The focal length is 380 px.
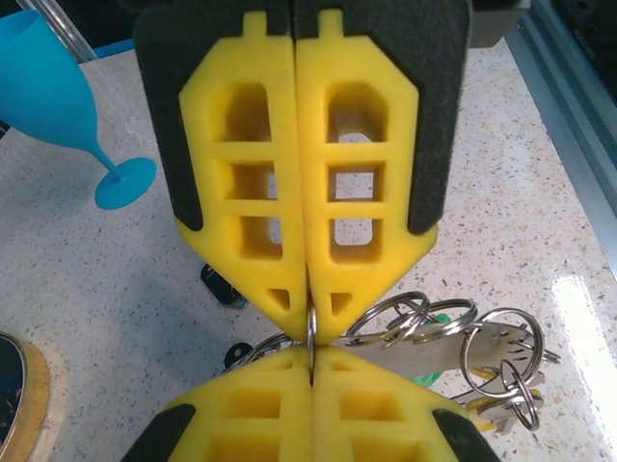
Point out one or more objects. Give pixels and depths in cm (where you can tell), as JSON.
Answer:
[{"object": "blue glass", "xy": [58, 106]}, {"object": "table", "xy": [116, 279], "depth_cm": 33.2}]

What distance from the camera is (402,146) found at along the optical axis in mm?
62

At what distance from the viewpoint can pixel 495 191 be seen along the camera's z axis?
0.909 feet

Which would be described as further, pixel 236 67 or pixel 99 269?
pixel 99 269

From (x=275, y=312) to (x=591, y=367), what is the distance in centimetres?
20.5

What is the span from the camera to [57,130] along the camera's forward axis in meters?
0.319

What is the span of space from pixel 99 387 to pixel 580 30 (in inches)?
20.24

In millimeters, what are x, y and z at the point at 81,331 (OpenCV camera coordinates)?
(-189, 84, 309)

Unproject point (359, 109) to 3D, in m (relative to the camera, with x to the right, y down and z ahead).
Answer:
(0.010, -0.023, 0.071)

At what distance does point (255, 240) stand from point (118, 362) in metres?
0.261

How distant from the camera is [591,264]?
22.9 cm

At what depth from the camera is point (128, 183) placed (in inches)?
15.96

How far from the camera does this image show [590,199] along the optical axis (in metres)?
0.257

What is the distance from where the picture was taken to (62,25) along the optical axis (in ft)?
2.126

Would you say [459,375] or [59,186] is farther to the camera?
[59,186]

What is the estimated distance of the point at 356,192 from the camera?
0.306m

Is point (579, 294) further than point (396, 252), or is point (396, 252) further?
point (579, 294)

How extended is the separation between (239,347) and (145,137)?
0.317 metres
